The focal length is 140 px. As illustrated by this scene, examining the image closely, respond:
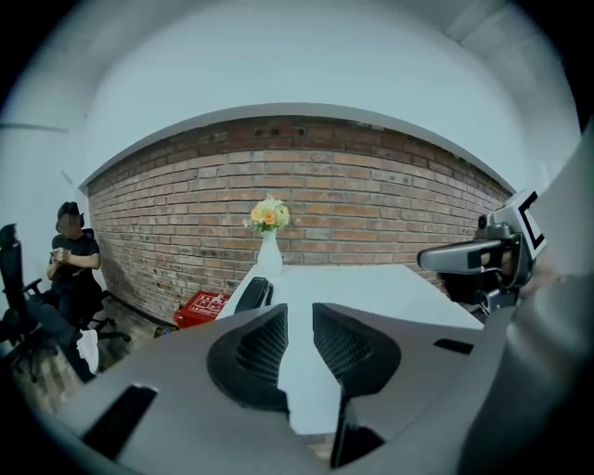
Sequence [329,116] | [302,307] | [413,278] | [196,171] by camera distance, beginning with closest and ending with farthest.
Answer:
[302,307] → [329,116] → [413,278] → [196,171]

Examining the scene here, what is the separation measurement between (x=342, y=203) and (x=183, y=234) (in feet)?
2.767

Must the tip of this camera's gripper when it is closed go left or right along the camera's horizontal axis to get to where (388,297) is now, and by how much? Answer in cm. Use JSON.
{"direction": "right", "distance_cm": 31.2}

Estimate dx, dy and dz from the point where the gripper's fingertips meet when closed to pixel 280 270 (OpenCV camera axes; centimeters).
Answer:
(-7.8, 8.3, 44.9)

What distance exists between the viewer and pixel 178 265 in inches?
27.15

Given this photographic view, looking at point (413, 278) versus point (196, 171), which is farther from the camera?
point (196, 171)

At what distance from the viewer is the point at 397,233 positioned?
626 millimetres

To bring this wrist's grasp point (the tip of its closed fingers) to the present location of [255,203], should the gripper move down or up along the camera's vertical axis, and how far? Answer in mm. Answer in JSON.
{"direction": "up", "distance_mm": 204}

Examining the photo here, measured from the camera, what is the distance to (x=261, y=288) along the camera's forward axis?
1.242ft

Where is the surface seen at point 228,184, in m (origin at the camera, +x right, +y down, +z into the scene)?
(-0.320, -0.246, 0.587)

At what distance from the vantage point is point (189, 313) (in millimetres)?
541

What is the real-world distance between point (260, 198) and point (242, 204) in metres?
0.089

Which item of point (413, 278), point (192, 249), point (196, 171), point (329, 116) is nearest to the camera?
point (329, 116)

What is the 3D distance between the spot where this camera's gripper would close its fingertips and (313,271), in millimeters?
520

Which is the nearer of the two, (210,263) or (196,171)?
(196,171)

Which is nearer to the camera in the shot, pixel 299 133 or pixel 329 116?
pixel 329 116

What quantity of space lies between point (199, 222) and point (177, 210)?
0.161 metres

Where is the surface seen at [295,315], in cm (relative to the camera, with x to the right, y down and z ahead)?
(-0.7, 22.3, 36.4)

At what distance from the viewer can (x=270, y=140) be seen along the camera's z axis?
0.541 metres

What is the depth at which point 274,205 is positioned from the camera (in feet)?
1.522

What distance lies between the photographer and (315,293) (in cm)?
46.6

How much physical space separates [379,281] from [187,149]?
1.107 m

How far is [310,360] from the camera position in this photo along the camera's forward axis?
235 mm

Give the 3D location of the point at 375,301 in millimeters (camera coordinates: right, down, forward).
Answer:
(260, 216, 412)

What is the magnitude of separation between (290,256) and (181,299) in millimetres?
841

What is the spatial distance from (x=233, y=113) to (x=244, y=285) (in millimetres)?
683

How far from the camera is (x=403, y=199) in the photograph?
589 mm
